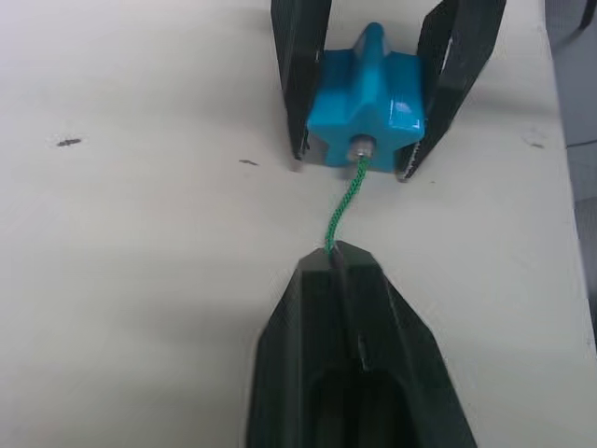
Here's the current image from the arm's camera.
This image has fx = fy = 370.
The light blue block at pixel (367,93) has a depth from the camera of 9.4 cm.
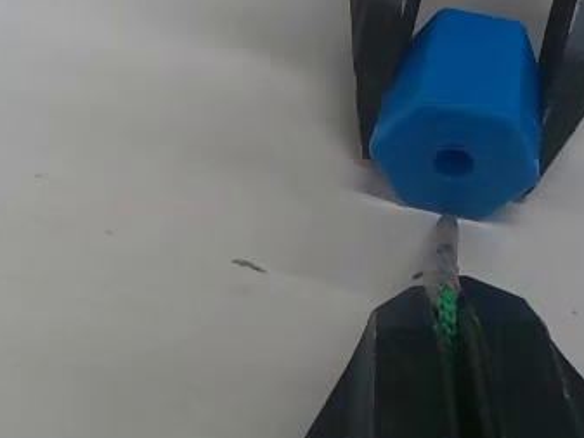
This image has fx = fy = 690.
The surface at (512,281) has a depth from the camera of 12.6 cm.
